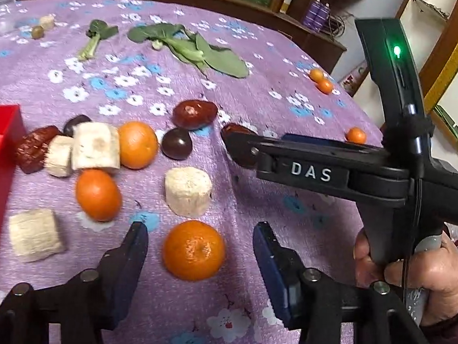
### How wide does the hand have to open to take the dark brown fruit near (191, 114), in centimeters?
2.8 centimeters.

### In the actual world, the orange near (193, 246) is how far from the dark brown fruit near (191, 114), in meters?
0.128 meters.

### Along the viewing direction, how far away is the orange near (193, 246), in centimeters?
13.1 centimeters.

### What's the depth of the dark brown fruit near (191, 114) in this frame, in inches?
8.7 inches.

